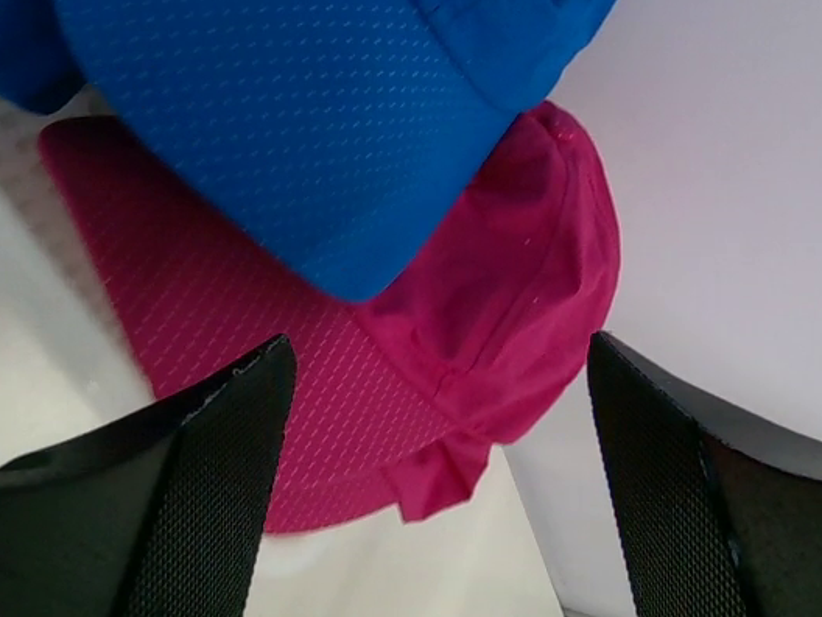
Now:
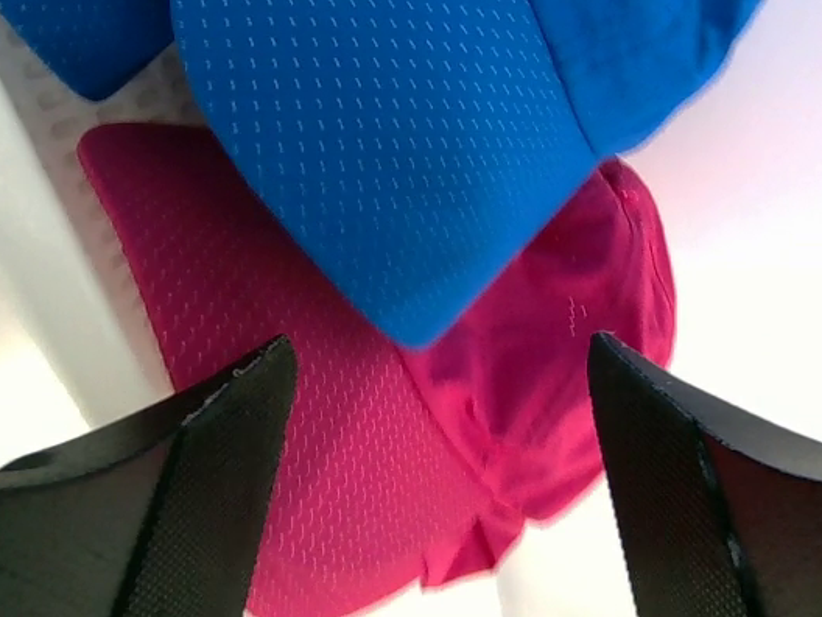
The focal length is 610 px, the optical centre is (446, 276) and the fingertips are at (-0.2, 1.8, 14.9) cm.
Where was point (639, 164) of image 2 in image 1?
[569, 106]
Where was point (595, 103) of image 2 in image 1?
[474, 52]
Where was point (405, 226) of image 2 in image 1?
[333, 200]
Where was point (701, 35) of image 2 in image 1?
out of view
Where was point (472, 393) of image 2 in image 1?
[416, 324]
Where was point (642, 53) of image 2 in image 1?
out of view
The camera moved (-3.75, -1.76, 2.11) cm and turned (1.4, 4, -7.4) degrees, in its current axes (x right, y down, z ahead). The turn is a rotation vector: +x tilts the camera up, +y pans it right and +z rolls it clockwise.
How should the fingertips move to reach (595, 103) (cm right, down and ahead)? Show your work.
Same point in image 1: (474, 52)
Lens distortion: small
Without the rotation = (474, 52) rotated by (-1.4, -4, 7.4) degrees = (459, 72)
Parallax in x = 459 - 595 = -136 px
Pixels from centre = 459 - 446 = 13 px
Depth = (focal length * move right - pixels from centre * move ahead) / parallax = (610 * (-3.75) - 13 * 2.11) / (-136) = (-2287.5 - 27.43) / (-136) = -2314.93 / (-136) = 17.0 cm
Right of the camera = (x - centre x) * depth / focal length = (595 - 446) * 17.0 / 610 = 4.2 cm
Down from the camera = (y - centre y) * depth / focal length = (103 - 276) * 17.0 / 610 = -4.8 cm
From the fingertips = (right, down, depth) - fingertips = (4.2, -4.8, 17.0) - (-0.2, 1.8, 14.9) = (4.4, -6.6, 2.1) cm
Would closing now pinch that exact spot? no
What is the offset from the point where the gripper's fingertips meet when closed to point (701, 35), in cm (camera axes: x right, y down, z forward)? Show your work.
Same point in image 1: out of view, so can't triangulate
Depth ~ 16.6 cm
Right of the camera = (x - centre x) * depth / focal length = (701 - 446) * 16.6 / 610 = 6.9 cm
Down from the camera = (y - centre y) * depth / focal length = (35 - 276) * 16.6 / 610 = -6.6 cm
From the fingertips = (right, down, depth) - fingertips = (6.9, -6.6, 16.6) - (-0.2, 1.8, 14.9) = (7.1, -8.4, 1.7) cm
Would closing now pinch that exact spot? no
